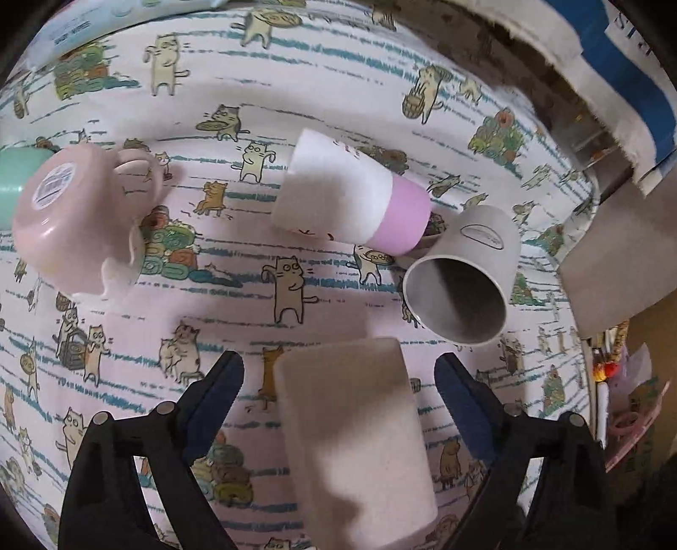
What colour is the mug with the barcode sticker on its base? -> The mug with the barcode sticker is pink.
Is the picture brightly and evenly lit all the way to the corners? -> No, the corners are darker.
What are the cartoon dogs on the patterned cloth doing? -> They look like cats, not dogs.
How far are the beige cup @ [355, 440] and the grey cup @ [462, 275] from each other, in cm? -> 19.5
